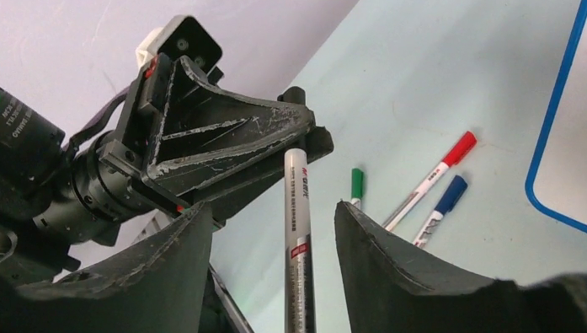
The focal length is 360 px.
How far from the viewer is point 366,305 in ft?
0.329

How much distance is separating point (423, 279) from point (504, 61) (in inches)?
16.48

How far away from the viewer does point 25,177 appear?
0.202 meters

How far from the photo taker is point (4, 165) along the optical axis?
194 mm

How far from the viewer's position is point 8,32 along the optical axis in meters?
0.460

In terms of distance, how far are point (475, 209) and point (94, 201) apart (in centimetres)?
31.6

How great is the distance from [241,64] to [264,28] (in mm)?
77

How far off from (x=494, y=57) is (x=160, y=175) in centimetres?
40.5

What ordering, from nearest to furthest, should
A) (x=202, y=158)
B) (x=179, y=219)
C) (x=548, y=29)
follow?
(x=179, y=219), (x=202, y=158), (x=548, y=29)

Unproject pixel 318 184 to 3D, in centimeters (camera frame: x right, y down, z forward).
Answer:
(3.2, 2.3, 47.6)

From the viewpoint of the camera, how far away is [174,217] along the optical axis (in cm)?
19.7

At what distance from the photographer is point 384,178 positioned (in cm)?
42.0

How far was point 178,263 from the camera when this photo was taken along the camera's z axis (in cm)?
9.5

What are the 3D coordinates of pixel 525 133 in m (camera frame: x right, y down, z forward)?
(0.219, -0.031, 0.353)

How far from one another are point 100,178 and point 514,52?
16.97 inches

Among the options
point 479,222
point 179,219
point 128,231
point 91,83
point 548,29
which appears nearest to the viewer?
point 179,219

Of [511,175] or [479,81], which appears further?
[479,81]

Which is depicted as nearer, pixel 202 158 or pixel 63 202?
pixel 202 158

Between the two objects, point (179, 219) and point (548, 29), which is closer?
point (179, 219)

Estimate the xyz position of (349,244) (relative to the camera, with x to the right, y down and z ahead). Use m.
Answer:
(0.018, 0.026, 0.122)

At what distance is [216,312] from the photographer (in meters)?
0.434

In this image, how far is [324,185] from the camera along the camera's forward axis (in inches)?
18.41

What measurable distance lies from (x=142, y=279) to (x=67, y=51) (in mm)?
555
